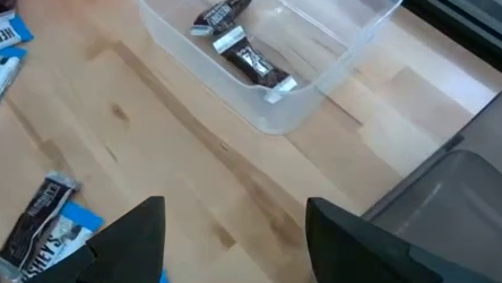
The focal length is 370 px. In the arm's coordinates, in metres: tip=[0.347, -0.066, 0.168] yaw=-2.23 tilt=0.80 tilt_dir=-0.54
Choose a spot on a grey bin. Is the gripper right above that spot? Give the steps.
Grey bin: pixel (494, 193)
Going straight down, the gripper lands at: (254, 280)
Error right in the picture ≈ 0.184 m
Error up in the picture ≈ 0.061 m
Picture right, in the arm's axes = (cos(yaw), sin(yaw)) = (cos(-2.23), sin(-2.23)) = (-0.612, -0.790)
Picture up, in the arm's axes = (-sin(yaw), cos(yaw)) = (0.790, -0.612)
Move = error right × picture right + error up × picture up = 0.184 × (-0.612, -0.790) + 0.061 × (0.790, -0.612) = (-0.064, -0.183) m
Goal = tip + move = (0.347, -0.066) + (-0.064, -0.183) = (0.283, -0.249) m
Distance to move = √((-0.064)² + (-0.183)²) = 0.194 m
Lined up (within 0.02 m)? 0.194 ≥ 0.02, so no
